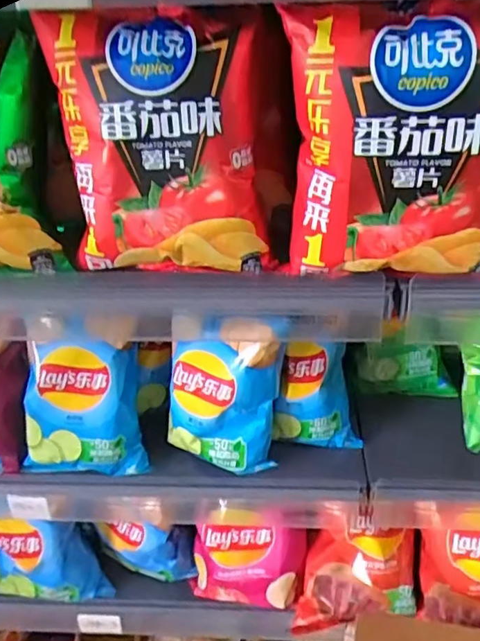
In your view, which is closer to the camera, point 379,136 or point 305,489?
point 379,136

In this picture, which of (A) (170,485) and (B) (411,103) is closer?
(B) (411,103)

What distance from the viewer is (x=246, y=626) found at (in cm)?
68.4

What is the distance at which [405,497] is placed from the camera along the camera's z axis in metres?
0.541

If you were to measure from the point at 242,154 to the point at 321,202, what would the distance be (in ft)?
0.196

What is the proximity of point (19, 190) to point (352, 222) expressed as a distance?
22.7 cm

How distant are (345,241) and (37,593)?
1.839 feet

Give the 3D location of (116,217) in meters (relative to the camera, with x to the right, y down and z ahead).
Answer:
(-0.084, -0.069, 0.375)

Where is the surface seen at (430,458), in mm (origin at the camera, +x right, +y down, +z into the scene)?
(192, 139, 559)

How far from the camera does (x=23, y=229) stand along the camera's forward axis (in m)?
0.382

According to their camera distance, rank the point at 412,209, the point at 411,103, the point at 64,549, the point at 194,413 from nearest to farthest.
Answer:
the point at 411,103 → the point at 412,209 → the point at 194,413 → the point at 64,549

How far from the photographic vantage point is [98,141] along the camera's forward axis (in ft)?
1.168

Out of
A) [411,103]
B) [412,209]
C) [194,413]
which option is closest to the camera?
[411,103]

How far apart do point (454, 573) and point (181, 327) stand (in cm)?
39.2

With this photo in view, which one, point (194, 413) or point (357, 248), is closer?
point (357, 248)

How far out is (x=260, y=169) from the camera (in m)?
0.433

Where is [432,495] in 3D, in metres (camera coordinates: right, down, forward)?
(0.186, 0.170, 0.538)

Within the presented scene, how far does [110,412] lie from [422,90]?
37.0 cm

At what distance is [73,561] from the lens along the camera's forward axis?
0.645 m

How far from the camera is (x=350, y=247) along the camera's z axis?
376 millimetres

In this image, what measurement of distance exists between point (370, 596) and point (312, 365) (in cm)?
28.0

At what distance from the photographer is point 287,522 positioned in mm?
551

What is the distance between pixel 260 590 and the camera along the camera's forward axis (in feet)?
2.114
